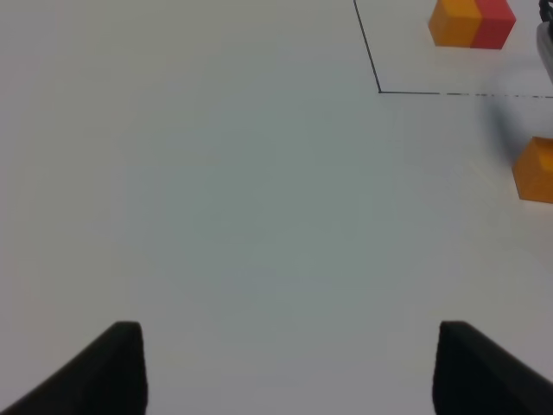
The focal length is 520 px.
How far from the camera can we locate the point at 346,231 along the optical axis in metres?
0.420

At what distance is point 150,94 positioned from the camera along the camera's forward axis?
19.29 inches

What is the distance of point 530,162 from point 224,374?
1.048ft

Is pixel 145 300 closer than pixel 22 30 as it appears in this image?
Yes

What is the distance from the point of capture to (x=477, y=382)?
10.1 centimetres

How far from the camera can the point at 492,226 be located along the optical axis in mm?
439

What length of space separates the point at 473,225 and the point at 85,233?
1.012 ft

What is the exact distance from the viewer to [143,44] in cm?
53.1

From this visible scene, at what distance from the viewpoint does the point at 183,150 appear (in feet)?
1.487

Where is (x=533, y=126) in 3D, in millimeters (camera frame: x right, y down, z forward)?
(249, -83, 523)

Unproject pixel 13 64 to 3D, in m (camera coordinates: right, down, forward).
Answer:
(-0.250, -0.136, 0.493)

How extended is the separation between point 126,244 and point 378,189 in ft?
0.696

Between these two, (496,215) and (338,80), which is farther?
(338,80)

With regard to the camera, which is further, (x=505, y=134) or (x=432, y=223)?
(x=505, y=134)

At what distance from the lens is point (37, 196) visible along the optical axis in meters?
0.407

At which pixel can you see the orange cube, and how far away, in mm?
(536, 170), 454 mm

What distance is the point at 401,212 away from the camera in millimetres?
438

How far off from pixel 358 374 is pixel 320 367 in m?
0.025
